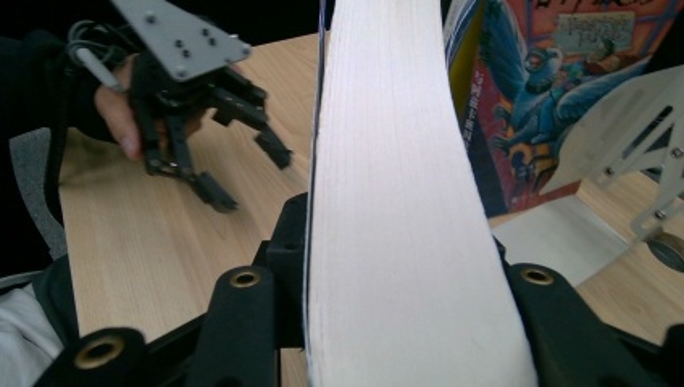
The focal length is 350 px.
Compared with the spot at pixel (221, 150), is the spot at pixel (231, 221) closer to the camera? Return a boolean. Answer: True
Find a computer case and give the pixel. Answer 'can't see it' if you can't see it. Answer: can't see it
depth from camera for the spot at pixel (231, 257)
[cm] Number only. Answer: 31.7
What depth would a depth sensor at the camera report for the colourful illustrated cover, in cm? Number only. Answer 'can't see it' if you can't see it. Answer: 30.7
